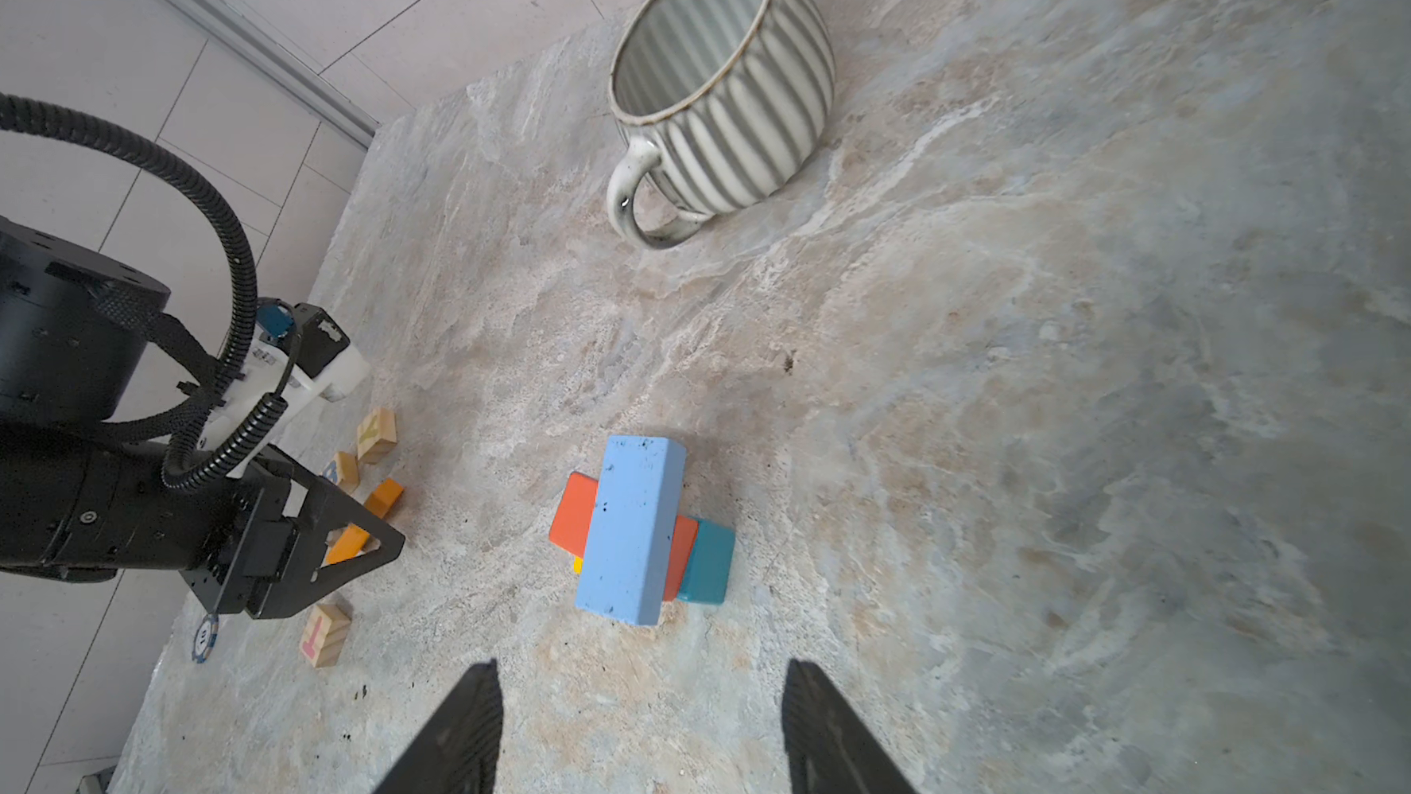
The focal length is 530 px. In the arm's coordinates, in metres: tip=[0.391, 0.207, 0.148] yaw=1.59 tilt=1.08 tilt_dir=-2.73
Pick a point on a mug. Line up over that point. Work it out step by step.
Mug: at (722, 77)
Going straight down, the gripper lands at: (846, 691)
Error right in the image ≈ 0.015 m (measured in the arm's xy plane; from this camera angle, the point appears left of the landing spot)
Error up in the image ≈ 0.202 m
Image right, in the arm's axes = (cos(yaw), sin(yaw)) = (cos(1.59), sin(1.59)) = (-0.019, 1.000)
Image up, in the arm's axes = (-sin(yaw), cos(yaw)) = (-1.000, -0.019)
Move = error right × image right + error up × image up = 0.015 × (-0.019, 1.000) + 0.202 × (-1.000, -0.019) = (-0.202, 0.011) m
New position = tip + move = (0.391, 0.207) + (-0.202, 0.011) = (0.189, 0.218) m
Distance to move = √((-0.202)² + 0.011²) = 0.202 m
Lined up before moving (within 0.02 m)? 0.202 ≥ 0.02, so no
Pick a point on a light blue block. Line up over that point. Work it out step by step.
Light blue block: at (621, 587)
Going straight down, the gripper lands at: (846, 691)
Error right in the image ≈ -0.052 m
Error up in the image ≈ 0.030 m
Image right, in the arm's axes = (cos(yaw), sin(yaw)) = (cos(1.59), sin(1.59)) = (-0.019, 1.000)
Image up, in the arm's axes = (-sin(yaw), cos(yaw)) = (-1.000, -0.019)
Move = error right × image right + error up × image up = -0.052 × (-0.019, 1.000) + 0.030 × (-1.000, -0.019) = (-0.029, -0.053) m
New position = tip + move = (0.391, 0.207) + (-0.029, -0.053) = (0.362, 0.154) m
Distance to move = √((-0.029)² + (-0.053)²) = 0.060 m
Lined up before moving (within 0.02 m)? 0.060 ≥ 0.02, so no
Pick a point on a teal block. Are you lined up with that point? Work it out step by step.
Teal block: at (705, 581)
Going straight down, the gripper lands at: (846, 691)
Error right in the image ≈ -0.042 m
Error up in the image ≈ 0.037 m
Image right, in the arm's axes = (cos(yaw), sin(yaw)) = (cos(1.59), sin(1.59)) = (-0.019, 1.000)
Image up, in the arm's axes = (-sin(yaw), cos(yaw)) = (-1.000, -0.019)
Move = error right × image right + error up × image up = -0.042 × (-0.019, 1.000) + 0.037 × (-1.000, -0.019) = (-0.036, -0.043) m
New position = tip + move = (0.391, 0.207) + (-0.036, -0.043) = (0.355, 0.164) m
Distance to move = √((-0.036)² + (-0.043)²) = 0.056 m
Lined up (within 0.02 m)? 0.056 ≥ 0.02, so no
